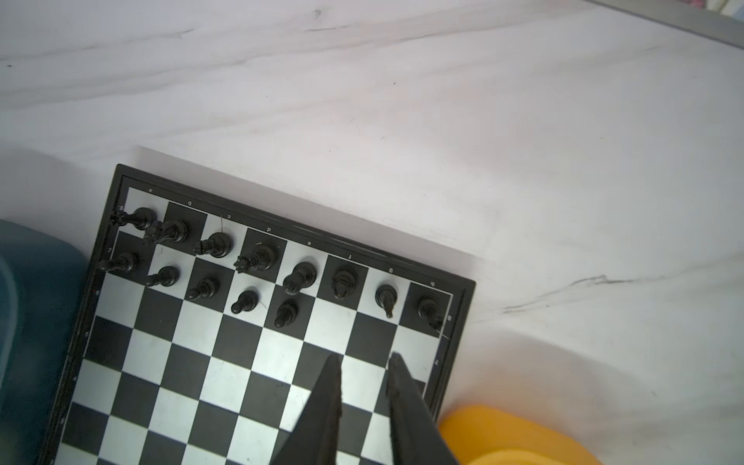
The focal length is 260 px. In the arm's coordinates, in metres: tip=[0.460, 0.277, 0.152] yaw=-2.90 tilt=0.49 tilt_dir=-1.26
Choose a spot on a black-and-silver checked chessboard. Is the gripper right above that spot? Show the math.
Black-and-silver checked chessboard: at (187, 383)
Where the gripper would land: (365, 289)
Gap right in the picture ≈ -0.150 m
Gap up in the picture ≈ -0.075 m
Picture right, in the arm's axes = (cos(yaw), sin(yaw)) = (cos(-2.90), sin(-2.90)) = (-0.971, -0.239)
Picture up, in the arm's axes = (-sin(yaw), cos(yaw)) = (0.239, -0.971)
Move = gap right * picture right + gap up * picture up = -0.150 * (-0.971, -0.239) + (-0.075) * (0.239, -0.971) = (0.128, 0.109) m
Goal = tip + move = (0.460, 0.277) + (0.128, 0.109) = (0.588, 0.386) m
Distance to move = sqrt(0.128^2 + 0.109^2) = 0.168 m
Lined up (within 0.02 m)? 0.168 >= 0.02, so no
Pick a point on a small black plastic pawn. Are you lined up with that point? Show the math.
Small black plastic pawn: at (246, 302)
Where the gripper would land: (365, 289)
Gap right in the picture ≈ -0.094 m
Gap up in the picture ≈ -0.008 m
Picture right, in the arm's axes = (cos(yaw), sin(yaw)) = (cos(-2.90), sin(-2.90)) = (-0.971, -0.239)
Picture up, in the arm's axes = (-sin(yaw), cos(yaw)) = (0.239, -0.971)
Move = gap right * picture right + gap up * picture up = -0.094 * (-0.971, -0.239) + (-0.008) * (0.239, -0.971) = (0.089, 0.030) m
Goal = tip + move = (0.460, 0.277) + (0.089, 0.030) = (0.549, 0.307) m
Distance to move = sqrt(0.089^2 + 0.030^2) = 0.094 m
Lined up (within 0.02 m)? 0.094 >= 0.02, so no
